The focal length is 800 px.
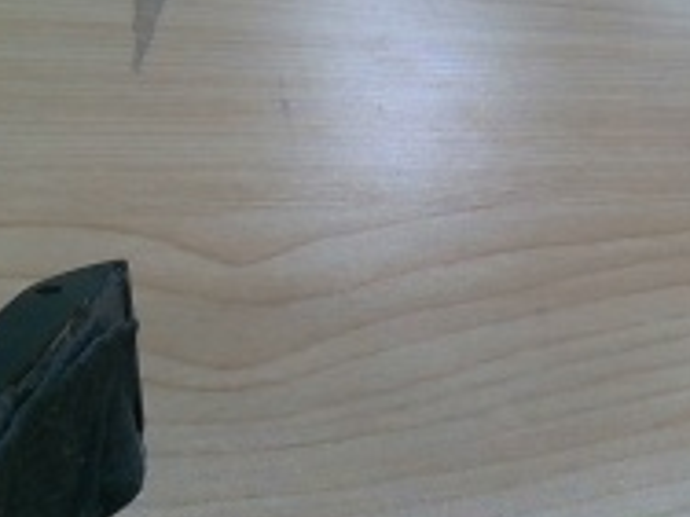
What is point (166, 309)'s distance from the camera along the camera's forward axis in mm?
147

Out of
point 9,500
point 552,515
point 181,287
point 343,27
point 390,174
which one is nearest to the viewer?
point 9,500

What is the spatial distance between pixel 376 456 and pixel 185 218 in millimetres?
65

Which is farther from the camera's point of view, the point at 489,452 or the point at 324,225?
the point at 324,225

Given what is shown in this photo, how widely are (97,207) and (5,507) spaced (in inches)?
4.14

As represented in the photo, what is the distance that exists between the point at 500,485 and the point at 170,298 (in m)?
0.07

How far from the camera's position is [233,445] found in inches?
5.08

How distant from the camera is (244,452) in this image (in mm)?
129

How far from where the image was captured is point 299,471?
0.13 metres

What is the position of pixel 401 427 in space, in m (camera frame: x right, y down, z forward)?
(0.010, 0.029, 0.135)

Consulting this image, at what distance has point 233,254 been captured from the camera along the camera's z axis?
0.16 meters

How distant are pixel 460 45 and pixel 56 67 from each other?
0.10 meters

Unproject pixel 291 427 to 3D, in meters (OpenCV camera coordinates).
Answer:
(-0.009, 0.028, 0.133)

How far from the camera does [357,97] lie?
19.9 cm

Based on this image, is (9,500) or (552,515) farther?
(552,515)

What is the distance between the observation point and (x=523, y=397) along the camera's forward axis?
141mm

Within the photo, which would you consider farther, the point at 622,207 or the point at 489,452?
the point at 622,207

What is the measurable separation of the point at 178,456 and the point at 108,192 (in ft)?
0.21

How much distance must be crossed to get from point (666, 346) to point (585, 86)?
8.7 centimetres

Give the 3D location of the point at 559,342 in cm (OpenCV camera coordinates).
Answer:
(4.1, 1.6, 15.1)

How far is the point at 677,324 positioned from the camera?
0.16 m

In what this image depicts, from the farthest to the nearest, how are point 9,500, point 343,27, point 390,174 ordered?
1. point 343,27
2. point 390,174
3. point 9,500

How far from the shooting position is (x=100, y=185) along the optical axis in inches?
6.61
